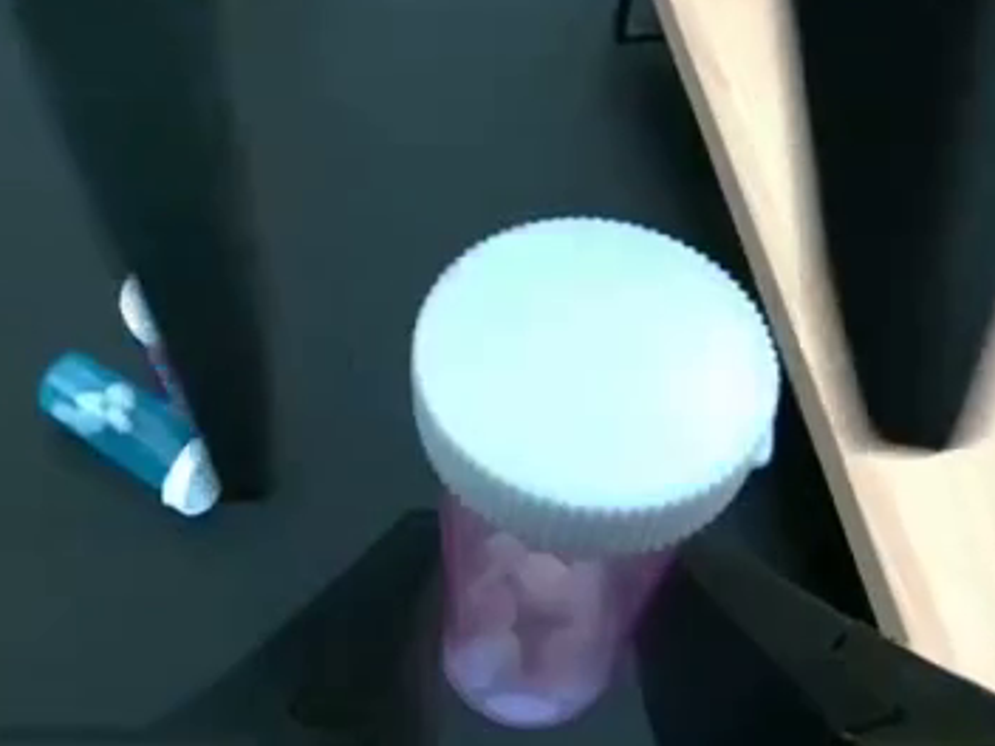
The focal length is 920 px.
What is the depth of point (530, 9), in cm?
39.4
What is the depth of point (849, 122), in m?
0.08
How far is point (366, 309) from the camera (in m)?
0.32
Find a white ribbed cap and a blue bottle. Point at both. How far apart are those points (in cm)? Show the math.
White ribbed cap: at (592, 343), depth ≈ 6.7 cm
Blue bottle: at (128, 422), depth ≈ 27.6 cm
Offset across the image ≈ 10.7 cm
Depth offset = 27.6 - 6.7 = 20.9 cm
Distance = √(offset across the image² + depth offset²) = √(10.7² + 20.9²) = 23.5 cm
